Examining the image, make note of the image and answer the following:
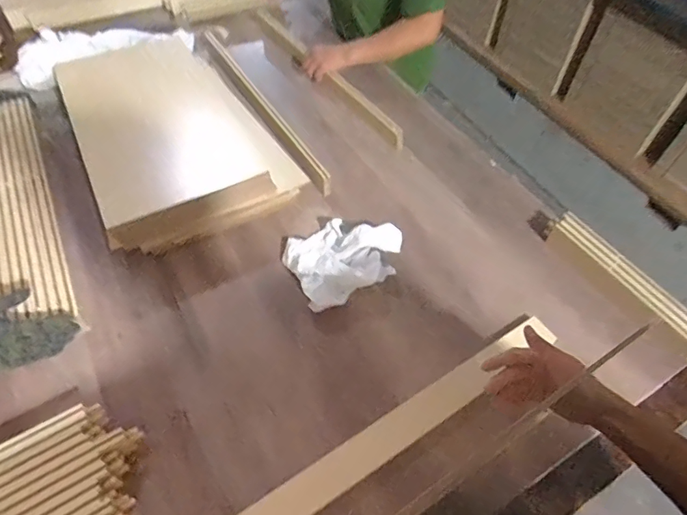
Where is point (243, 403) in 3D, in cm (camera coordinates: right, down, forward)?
(-15.3, 22.4, 69.2)

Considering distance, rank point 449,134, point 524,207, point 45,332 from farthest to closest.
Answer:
point 449,134
point 524,207
point 45,332

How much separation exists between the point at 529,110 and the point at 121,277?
1843mm

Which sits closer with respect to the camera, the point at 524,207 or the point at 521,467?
the point at 521,467

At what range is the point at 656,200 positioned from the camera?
1879 millimetres

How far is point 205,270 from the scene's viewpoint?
2.680ft

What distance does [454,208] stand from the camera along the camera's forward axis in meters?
0.901

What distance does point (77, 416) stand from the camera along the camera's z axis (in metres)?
0.612

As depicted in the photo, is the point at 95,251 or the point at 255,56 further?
the point at 255,56

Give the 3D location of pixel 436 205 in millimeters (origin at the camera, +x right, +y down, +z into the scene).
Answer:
(187, -106, 908)

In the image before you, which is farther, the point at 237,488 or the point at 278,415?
the point at 278,415

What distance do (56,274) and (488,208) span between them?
31.19 inches

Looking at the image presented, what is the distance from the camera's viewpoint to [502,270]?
2.717 feet

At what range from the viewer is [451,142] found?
1.033 meters

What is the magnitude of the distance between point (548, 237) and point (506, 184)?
5.72 inches

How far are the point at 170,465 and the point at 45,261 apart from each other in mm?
419

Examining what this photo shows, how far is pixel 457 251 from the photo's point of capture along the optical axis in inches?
33.84

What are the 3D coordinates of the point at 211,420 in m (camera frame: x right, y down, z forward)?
(-0.198, 0.244, 0.674)

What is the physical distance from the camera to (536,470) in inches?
24.38

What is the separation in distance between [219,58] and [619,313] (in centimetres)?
107.5

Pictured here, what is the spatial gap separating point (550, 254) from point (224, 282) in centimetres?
59.8

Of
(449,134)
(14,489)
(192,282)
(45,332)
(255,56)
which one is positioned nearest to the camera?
(14,489)

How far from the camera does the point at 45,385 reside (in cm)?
68.9
